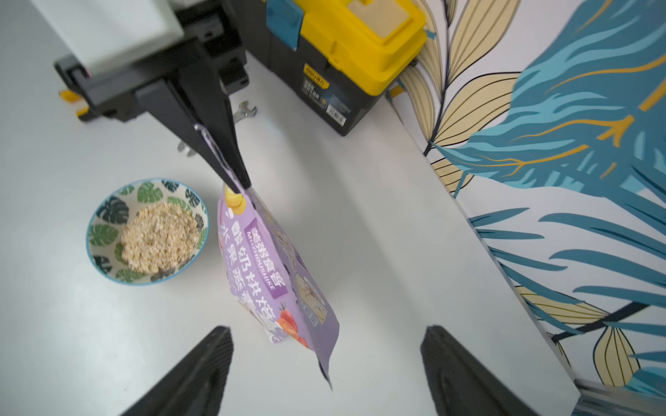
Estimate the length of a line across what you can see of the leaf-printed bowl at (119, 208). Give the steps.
True size ≈ 12.0 cm
Edges: (137, 180), (157, 282)
Size in the image = √((157 − 137)² + (282 − 180)²) = 104 px
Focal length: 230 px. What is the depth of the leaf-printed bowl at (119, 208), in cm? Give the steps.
Distance from the camera = focal length × true size / size in the image = 230 × 12.0 / 104 = 26.5 cm
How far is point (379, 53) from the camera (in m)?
0.32
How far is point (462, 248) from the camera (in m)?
0.47
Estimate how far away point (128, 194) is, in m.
0.29
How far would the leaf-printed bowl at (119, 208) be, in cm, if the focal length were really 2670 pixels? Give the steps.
Distance from the camera = focal length × true size / size in the image = 2670 × 12.0 / 104 = 308.1 cm
